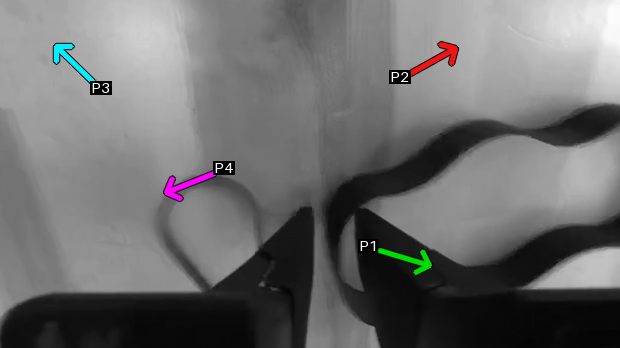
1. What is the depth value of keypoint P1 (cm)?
6.9 cm
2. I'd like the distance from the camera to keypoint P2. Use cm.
9.9 cm
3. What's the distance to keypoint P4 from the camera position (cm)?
9.7 cm
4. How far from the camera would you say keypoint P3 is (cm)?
7.9 cm
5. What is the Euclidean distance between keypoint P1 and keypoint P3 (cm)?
10.0 cm
